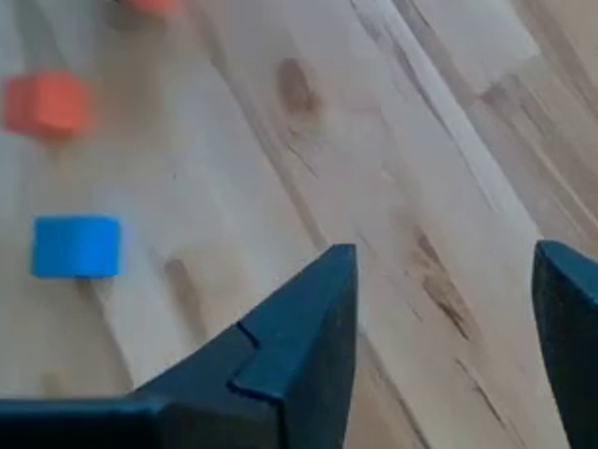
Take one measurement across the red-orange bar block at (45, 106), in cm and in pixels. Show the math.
True span ≈ 3.9 cm
Edge pixels: (45, 72), (45, 140)
Span in pixels = 140 − 72 = 68 px
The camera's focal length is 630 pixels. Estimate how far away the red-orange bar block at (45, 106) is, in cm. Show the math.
Depth = focal length × true span / span in pixels = 630 × 3.9 / 68 = 36.1 cm
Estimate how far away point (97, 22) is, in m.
0.371
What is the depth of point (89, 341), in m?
0.337
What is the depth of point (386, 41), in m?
0.306
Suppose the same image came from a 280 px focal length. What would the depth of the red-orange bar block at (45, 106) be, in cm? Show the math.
Depth = focal length × true span / span in pixels = 280 × 3.9 / 68 = 16.1 cm
